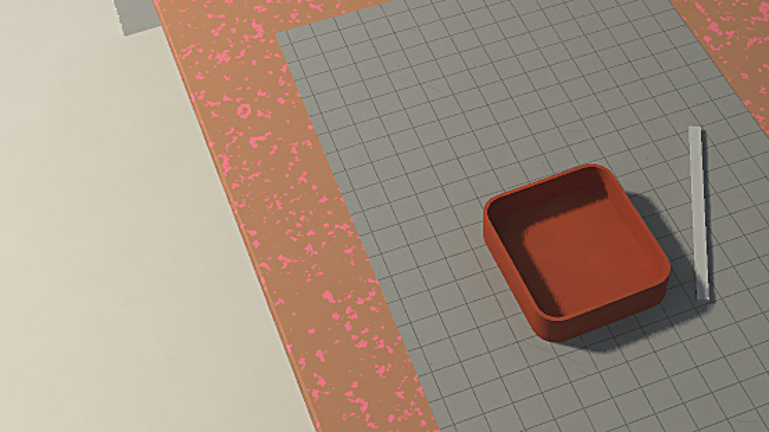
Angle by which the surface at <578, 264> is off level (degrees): 0
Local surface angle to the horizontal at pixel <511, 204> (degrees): 89
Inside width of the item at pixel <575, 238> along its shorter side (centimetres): 9.7
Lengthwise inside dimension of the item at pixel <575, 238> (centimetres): 11.0
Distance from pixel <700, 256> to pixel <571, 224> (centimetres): 9.6
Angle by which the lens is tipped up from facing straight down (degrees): 37
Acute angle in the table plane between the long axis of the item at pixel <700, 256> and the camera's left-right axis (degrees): 83
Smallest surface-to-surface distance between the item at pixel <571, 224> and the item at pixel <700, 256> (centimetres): 2.1
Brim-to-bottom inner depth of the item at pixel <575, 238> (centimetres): 2.5
